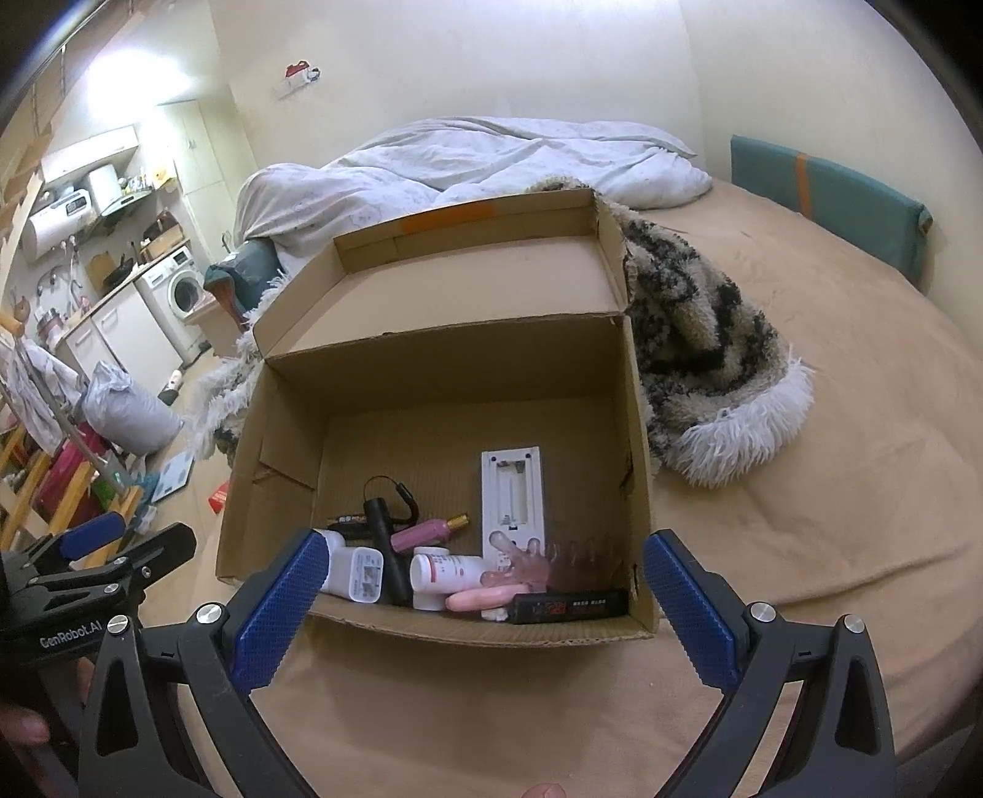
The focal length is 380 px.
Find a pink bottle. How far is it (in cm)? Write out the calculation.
Location: (435, 530)
Edges: (390, 543), (468, 521)
Span in pixels = √((468 - 390)² + (543 - 521)²) = 81 px
Actual span ≈ 6.0 cm
Distance from the camera = focal length × actual span / span in pixels = 380 × 6.0 / 81 = 28.1 cm
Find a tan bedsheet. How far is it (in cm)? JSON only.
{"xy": [373, 732], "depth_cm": 18.6}
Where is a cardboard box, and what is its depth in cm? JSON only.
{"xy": [496, 333], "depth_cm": 23.6}
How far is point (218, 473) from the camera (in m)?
1.154
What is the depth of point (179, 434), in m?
1.458
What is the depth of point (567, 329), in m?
0.228
